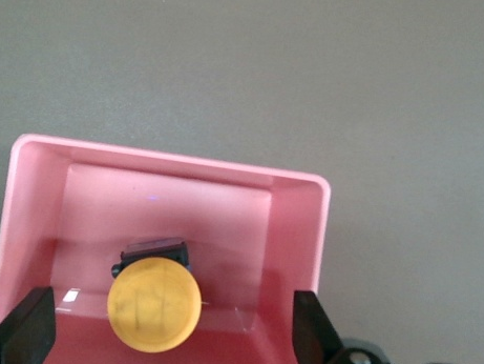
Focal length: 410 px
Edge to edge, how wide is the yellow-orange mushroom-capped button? 1.5 inches
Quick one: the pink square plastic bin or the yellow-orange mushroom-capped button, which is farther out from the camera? the pink square plastic bin
